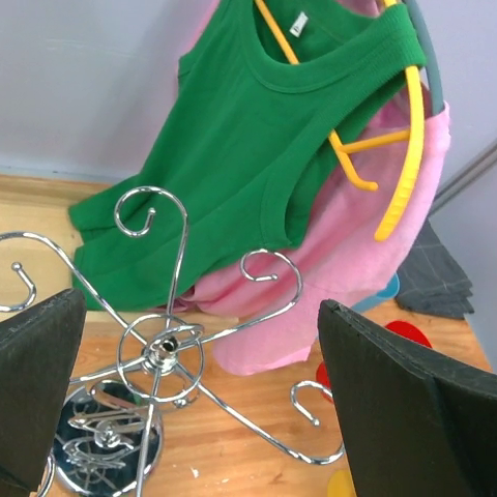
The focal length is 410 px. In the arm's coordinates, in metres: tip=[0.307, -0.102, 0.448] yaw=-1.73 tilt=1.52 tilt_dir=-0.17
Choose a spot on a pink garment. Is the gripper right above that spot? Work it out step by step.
Pink garment: at (381, 249)
Spot straight below the gripper: (94, 470)
Offset right in the picture ≈ 0.155 m
Offset up in the picture ≈ 0.107 m
Picture right, in the arm's axes = (cos(yaw), sin(yaw)) = (cos(-1.73), sin(-1.73)) = (-0.159, -0.987)
Picture up, in the arm's axes = (-sin(yaw), cos(yaw)) = (0.987, -0.159)
Move = offset right × picture right + offset up × picture up = 0.155 × (-0.159, -0.987) + 0.107 × (0.987, -0.159) = (0.081, -0.170) m
New position = tip + move = (0.307, -0.102) + (0.081, -0.170) = (0.388, -0.272) m
Length of the move = √(0.081² + (-0.170)²) = 0.188 m
Lined up (within 0.02 m)? 0.188 ≥ 0.02, so no
